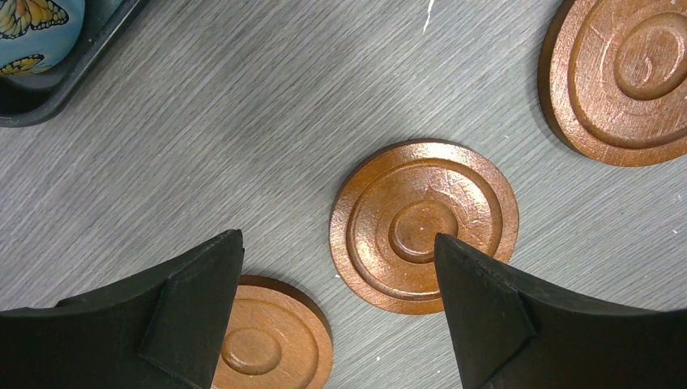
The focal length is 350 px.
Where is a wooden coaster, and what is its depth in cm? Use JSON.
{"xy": [428, 188], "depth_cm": 19.5}
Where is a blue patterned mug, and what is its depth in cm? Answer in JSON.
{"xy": [41, 23], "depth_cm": 14.4}
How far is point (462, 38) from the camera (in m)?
0.176
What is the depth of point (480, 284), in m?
0.100
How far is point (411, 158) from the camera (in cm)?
18.7
